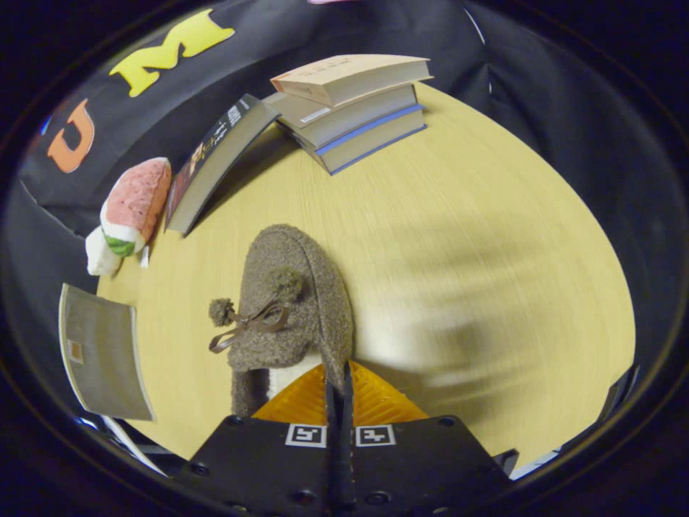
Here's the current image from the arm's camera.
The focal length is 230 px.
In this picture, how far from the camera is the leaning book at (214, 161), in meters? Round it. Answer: I'd estimate 0.26m.
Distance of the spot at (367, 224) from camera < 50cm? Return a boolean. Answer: True
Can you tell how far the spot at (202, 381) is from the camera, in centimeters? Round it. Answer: It's roughly 19cm from the lens.
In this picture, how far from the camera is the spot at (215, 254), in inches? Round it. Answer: That's 11in.
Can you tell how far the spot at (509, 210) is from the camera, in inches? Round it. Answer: Its depth is about 7in.
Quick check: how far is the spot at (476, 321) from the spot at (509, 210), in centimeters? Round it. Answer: Close to 13cm.
